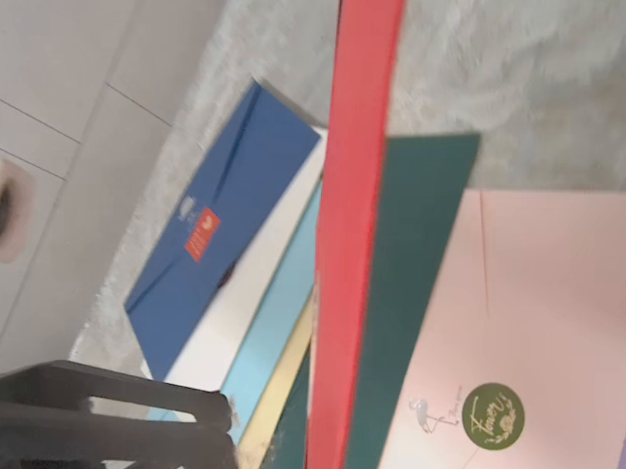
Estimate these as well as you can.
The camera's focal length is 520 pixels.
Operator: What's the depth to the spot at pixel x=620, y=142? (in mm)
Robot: About 257 mm.
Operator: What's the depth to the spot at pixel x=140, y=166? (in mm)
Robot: About 586 mm.
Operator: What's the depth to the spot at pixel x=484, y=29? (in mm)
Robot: About 330 mm.
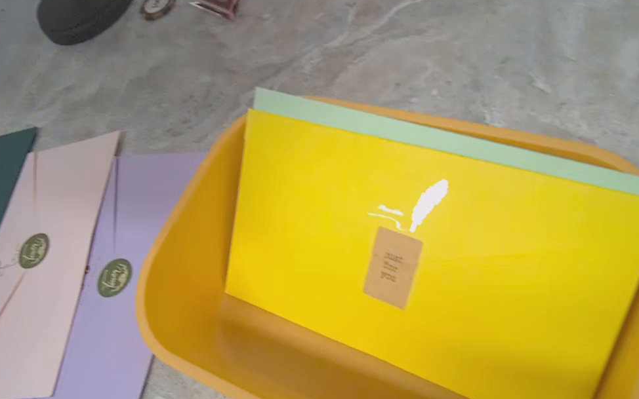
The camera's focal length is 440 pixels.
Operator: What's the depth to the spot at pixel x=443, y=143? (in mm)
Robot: About 213 mm.
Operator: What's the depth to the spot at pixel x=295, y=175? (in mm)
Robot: About 254 mm.
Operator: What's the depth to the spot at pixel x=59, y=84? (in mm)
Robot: About 515 mm.
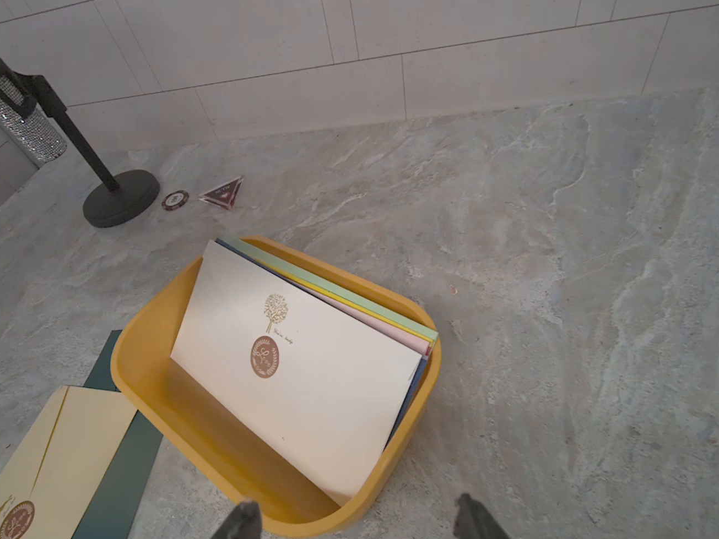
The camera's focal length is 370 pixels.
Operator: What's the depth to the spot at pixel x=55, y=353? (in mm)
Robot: About 392 mm.
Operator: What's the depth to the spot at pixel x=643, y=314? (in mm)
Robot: About 297 mm.
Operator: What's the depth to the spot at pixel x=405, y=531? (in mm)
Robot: About 229 mm.
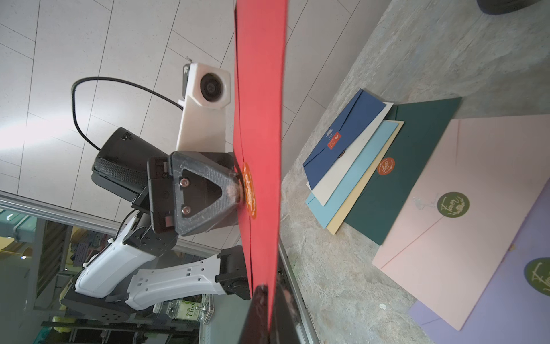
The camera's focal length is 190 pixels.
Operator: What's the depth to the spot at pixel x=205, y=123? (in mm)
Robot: About 207 mm.
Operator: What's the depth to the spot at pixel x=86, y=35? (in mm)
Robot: About 461 mm.
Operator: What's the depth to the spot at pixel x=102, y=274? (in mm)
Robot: About 318 mm.
